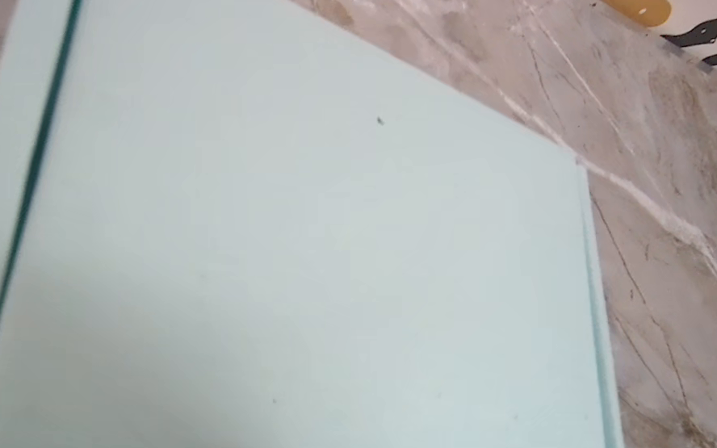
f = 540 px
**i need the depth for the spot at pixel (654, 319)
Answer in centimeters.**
27.7 centimeters

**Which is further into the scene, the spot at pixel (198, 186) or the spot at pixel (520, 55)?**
The spot at pixel (520, 55)

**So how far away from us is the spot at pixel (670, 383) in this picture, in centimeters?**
27.0 centimeters

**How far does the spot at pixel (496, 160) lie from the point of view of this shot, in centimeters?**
17.1 centimeters

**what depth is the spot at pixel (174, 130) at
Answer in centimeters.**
10.5 centimeters

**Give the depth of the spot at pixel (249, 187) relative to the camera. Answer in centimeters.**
11.4 centimeters

